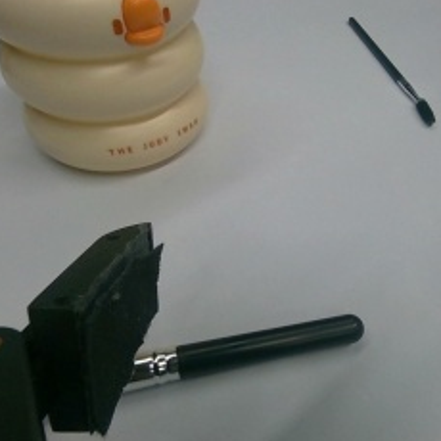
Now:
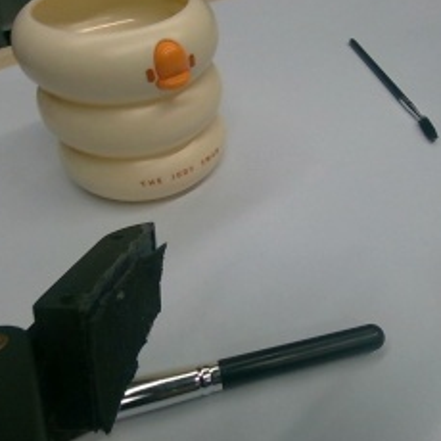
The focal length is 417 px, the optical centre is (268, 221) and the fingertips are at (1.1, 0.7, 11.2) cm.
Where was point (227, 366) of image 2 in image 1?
[186, 353]
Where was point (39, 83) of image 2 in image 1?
[0, 35]
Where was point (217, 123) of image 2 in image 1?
[198, 91]
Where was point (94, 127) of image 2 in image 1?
[61, 86]
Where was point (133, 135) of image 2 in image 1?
[102, 97]
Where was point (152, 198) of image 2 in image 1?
[124, 169]
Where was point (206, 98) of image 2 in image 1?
[184, 61]
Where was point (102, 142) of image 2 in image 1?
[69, 104]
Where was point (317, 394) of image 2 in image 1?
[285, 388]
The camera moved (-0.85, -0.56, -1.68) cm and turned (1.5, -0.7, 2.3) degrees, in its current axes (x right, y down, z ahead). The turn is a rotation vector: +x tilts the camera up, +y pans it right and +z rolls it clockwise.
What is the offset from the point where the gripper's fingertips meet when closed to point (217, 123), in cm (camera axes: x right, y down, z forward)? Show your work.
Same point in image 1: (198, 91)
Lens distortion: small
Without the rotation = (198, 91) rotated by (-1.5, 0.7, -2.3) degrees = (199, 106)
Shift in x = 199 − 217 = -18 px
Pixels from centre = 199 − 268 = -69 px
Depth = (focal length × move right − pixels from centre × move ahead) / shift = (417 × (-0.85) − (-69) × (-1.68)) / (-18) = (-354.45 − 115.92) / (-18) = -470.37 / (-18) = 26.1 cm
Right of the camera = (x − centre x) × depth / focal length = (217 − 268) × 26.1 / 417 = -3.2 cm
Down from the camera = (y − centre y) × depth / focal length = (123 − 221) × 26.1 / 417 = -6.1 cm
From the fingertips = (right, down, depth) − fingertips = (-3.2, -6.1, 26.1) − (1.1, 0.7, 11.2) = (-4.3, -6.8, 14.9) cm
Between the fingers? no
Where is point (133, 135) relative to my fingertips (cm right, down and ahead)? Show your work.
Same point in image 1: (102, 97)
Lens distortion: small
Without the rotation = (102, 97) rotated by (-1.5, 0.7, -2.3) degrees = (104, 116)
Shift in x = 104 − 133 = -29 px
Pixels from centre = 104 − 268 = -164 px
Depth = (focal length × move right − pixels from centre × move ahead) / shift = (417 × (-0.85) − (-164) × (-1.68)) / (-29) = (-354.45 − 275.52) / (-29) = -629.97 / (-29) = 21.7 cm
Right of the camera = (x − centre x) × depth / focal length = (133 − 268) × 21.7 / 417 = -7.0 cm
Down from the camera = (y − centre y) × depth / focal length = (135 − 221) × 21.7 / 417 = -4.5 cm
From the fingertips = (right, down, depth) − fingertips = (-7.0, -4.5, 21.7) − (1.1, 0.7, 11.2) = (-8.1, -5.2, 10.5) cm
Between the fingers? no
